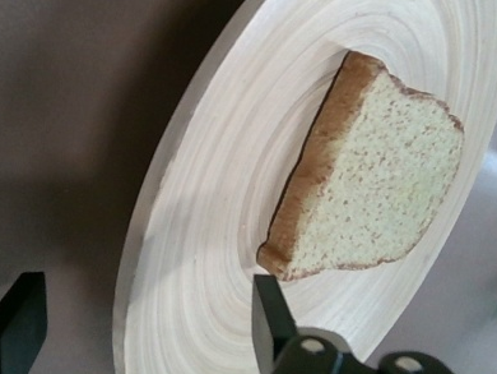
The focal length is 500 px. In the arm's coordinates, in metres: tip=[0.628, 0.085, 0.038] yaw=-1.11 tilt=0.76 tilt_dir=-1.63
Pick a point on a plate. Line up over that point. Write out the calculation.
Plate: at (213, 326)
Going straight down, the gripper lands at: (136, 302)
Error right in the picture ~ 0.055 m
Error up in the picture ~ -0.066 m
Picture right, in the arm's axes = (cos(yaw), sin(yaw)) = (cos(-1.11), sin(-1.11)) = (0.445, -0.896)
Picture up, in the arm's axes = (-sin(yaw), cos(yaw)) = (0.896, 0.445)
Move = error right * picture right + error up * picture up = 0.055 * (0.445, -0.896) + (-0.066) * (0.896, 0.445) = (-0.035, -0.079) m
New position = tip + move = (0.628, 0.085) + (-0.035, -0.079) = (0.593, 0.006) m
Distance to move = sqrt((-0.035)**2 + (-0.079)**2) = 0.086 m
Lined up before the move (within 0.02 m)? 0.086 >= 0.02, so no
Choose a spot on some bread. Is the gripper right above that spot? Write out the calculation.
Bread: at (380, 179)
Going straight down, the gripper lands at: (136, 302)
Error right in the picture ~ 0.169 m
Error up in the picture ~ -0.021 m (as if seen from straight overhead; perspective puts the point's pixel above the landing spot)
Picture right, in the arm's axes = (cos(yaw), sin(yaw)) = (cos(-1.11), sin(-1.11)) = (0.445, -0.896)
Picture up, in the arm's axes = (-sin(yaw), cos(yaw)) = (0.896, 0.445)
Move = error right * picture right + error up * picture up = 0.169 * (0.445, -0.896) + (-0.021) * (0.896, 0.445) = (0.056, -0.161) m
New position = tip + move = (0.628, 0.085) + (0.056, -0.161) = (0.684, -0.076) m
Distance to move = sqrt(0.056**2 + (-0.161)**2) = 0.170 m
Lined up (within 0.02 m)? 0.170 >= 0.02, so no
